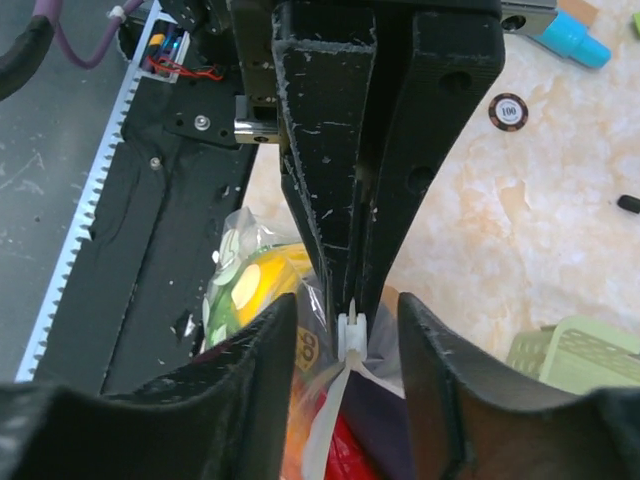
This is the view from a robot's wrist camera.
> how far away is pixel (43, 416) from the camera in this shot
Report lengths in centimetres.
3.4 centimetres.
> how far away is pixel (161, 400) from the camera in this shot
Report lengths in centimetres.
6.5 centimetres.
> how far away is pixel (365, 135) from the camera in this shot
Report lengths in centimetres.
12.1 centimetres.
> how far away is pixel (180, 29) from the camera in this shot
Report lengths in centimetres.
41.8 centimetres.
